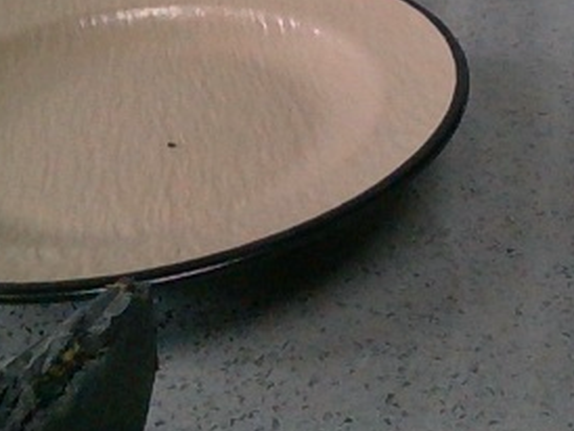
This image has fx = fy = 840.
Need depth of the plate at x=114, y=109 from the camera.
(A) 23.3 inches
(B) 12.8 inches
(C) 42.2 inches
B
Depth estimate for the spot at x=149, y=216, please.
(A) 6.2 inches
(B) 3.6 inches
(C) 10.7 inches
C
checking depth order, the spot at x=135, y=365 or the spot at x=457, y=5 nearer the camera?
(A) the spot at x=457, y=5
(B) the spot at x=135, y=365
B
what depth is the spot at x=373, y=237 at
(A) 4.6 inches
(B) 7.1 inches
(C) 17.4 inches
(D) 11.1 inches
D
Please estimate how far the spot at x=411, y=254 lies from the plate at x=114, y=109.
(A) 7.8 inches
(B) 5.1 inches
B
What distance is the spot at x=26, y=327 from the camera at?
(A) 17.3 inches
(B) 10.4 inches
B
how about the spot at x=411, y=254, is it farther than 6.4 inches from the camera
(A) Yes
(B) No
A
